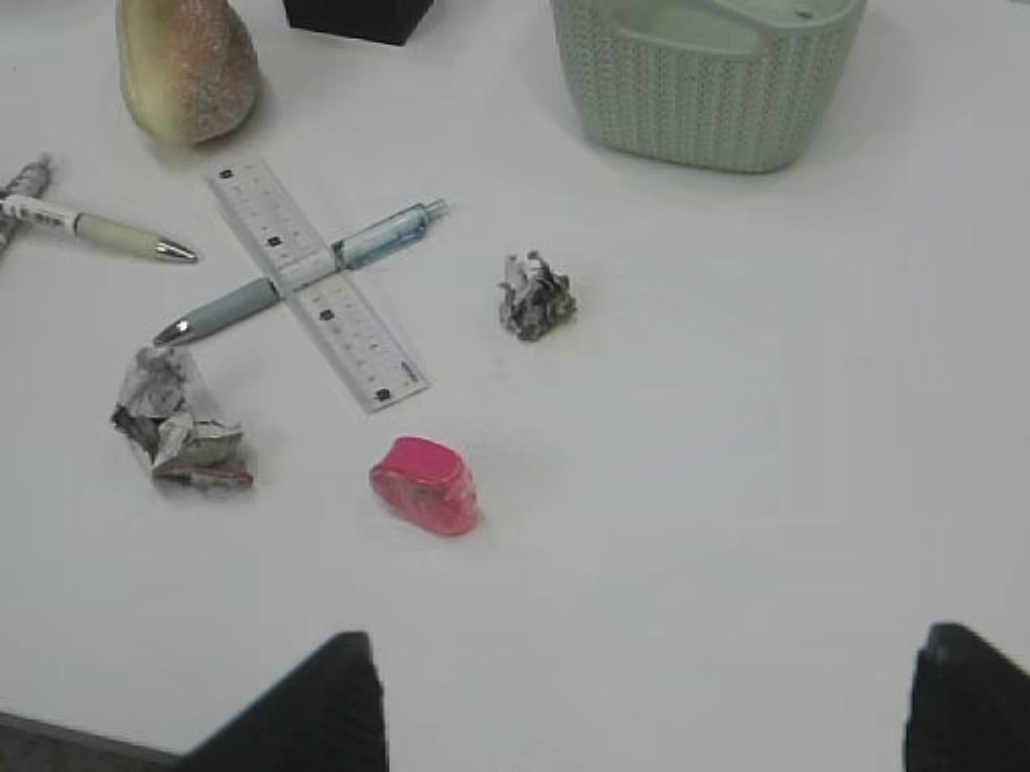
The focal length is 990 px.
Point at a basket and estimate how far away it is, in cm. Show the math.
Pixel: (700, 80)
Edge pixels: (566, 87), (836, 87)
Size in the image = 836 − 566 = 270 px
Actual size ≈ 13.5 cm
Distance from the camera = focal length × actual size ÷ size in the image = 990 × 13.5 ÷ 270 = 49.5 cm
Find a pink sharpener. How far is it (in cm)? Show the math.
Pixel: (422, 483)
Edge pixels: (379, 462), (477, 507)
Size in the image = √((477 − 379)² + (507 − 462)²) = 108 px
Actual size ≈ 4.0 cm
Distance from the camera = focal length × actual size ÷ size in the image = 990 × 4.0 ÷ 108 = 36.7 cm
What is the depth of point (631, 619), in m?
0.370
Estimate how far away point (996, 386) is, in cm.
44.5
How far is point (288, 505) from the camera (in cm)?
39.4
